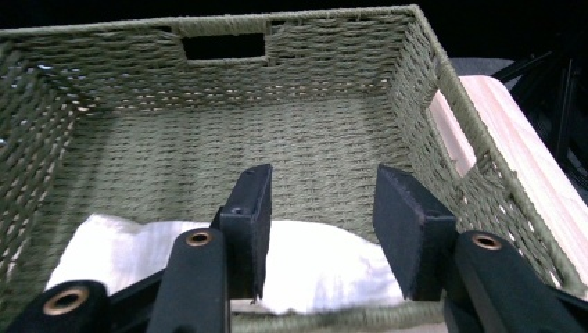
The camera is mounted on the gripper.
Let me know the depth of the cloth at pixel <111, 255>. ~239 millimetres
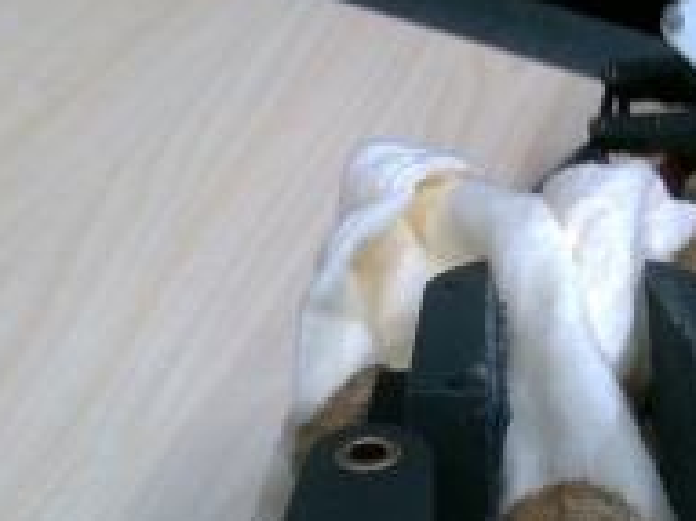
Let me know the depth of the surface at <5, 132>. ~366 millimetres
